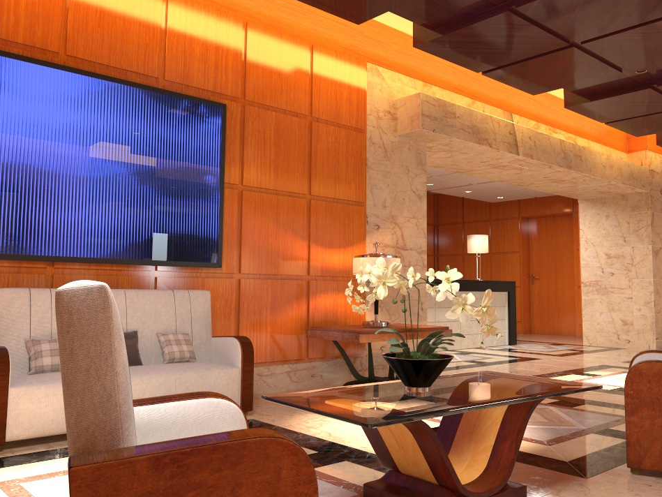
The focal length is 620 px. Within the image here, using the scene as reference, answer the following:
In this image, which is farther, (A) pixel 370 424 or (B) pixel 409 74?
(B) pixel 409 74

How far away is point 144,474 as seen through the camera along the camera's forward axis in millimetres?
1374

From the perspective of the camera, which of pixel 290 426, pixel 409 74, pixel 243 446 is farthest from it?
pixel 409 74

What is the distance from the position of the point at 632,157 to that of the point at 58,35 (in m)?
9.93

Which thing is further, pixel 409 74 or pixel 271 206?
pixel 409 74

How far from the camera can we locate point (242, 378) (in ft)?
15.2

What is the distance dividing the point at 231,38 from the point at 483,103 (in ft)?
13.1

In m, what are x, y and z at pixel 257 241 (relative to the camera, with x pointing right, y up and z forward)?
(-0.67, 0.06, 5.69)

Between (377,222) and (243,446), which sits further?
(377,222)

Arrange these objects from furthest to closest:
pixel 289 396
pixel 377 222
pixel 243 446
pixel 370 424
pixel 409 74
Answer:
pixel 409 74 > pixel 377 222 > pixel 289 396 > pixel 370 424 > pixel 243 446

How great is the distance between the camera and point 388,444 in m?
2.80

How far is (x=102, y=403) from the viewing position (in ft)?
4.71

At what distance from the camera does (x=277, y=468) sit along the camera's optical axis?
149 cm

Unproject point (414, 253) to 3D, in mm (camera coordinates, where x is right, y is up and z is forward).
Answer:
(974, -59, 7192)

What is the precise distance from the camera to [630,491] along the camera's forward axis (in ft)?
9.91

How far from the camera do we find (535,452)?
3.72 meters

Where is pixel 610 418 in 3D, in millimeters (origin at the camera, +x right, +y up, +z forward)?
(2131, -1292, 4749)

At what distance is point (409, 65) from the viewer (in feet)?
23.8

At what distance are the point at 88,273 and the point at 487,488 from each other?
330 centimetres

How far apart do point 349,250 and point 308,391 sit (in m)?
3.70

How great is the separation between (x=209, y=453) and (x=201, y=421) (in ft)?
2.05

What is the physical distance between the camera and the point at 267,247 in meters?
5.76

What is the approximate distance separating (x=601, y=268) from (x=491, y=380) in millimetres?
9226
